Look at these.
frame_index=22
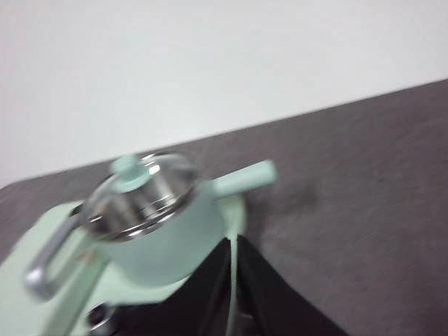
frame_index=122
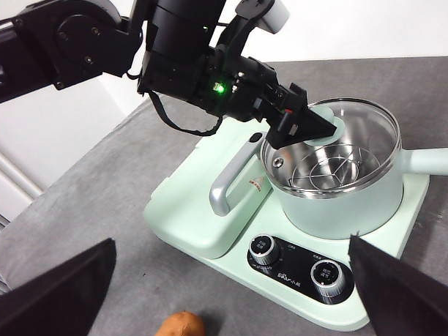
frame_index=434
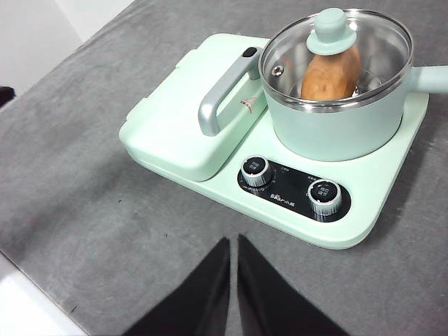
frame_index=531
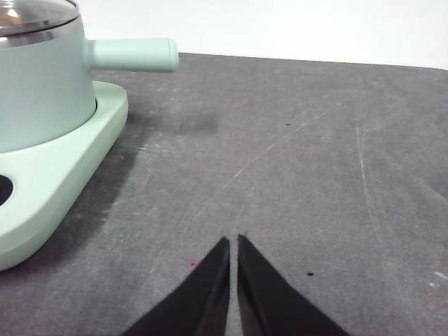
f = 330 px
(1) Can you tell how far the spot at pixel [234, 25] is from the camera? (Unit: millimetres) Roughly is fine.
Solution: around 662 mm
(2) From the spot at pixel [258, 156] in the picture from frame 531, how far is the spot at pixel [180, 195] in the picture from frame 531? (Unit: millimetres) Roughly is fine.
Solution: around 109 mm
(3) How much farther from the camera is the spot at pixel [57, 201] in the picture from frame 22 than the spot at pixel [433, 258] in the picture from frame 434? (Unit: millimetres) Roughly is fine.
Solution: 462 mm
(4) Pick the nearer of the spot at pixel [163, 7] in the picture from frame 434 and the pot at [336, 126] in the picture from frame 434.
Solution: the pot at [336, 126] in the picture from frame 434
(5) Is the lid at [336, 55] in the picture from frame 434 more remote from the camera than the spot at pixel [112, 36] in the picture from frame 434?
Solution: no
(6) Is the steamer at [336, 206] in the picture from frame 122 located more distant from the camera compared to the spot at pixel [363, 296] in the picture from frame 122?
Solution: yes
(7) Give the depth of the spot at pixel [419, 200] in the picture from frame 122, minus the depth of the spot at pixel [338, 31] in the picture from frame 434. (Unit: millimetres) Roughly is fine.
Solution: 66 mm
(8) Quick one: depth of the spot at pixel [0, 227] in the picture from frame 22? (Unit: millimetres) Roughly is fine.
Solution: around 785 mm
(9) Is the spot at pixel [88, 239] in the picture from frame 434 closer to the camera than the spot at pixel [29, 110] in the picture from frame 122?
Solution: yes
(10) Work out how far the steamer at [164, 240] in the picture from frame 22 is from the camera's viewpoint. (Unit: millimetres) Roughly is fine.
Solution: around 352 mm
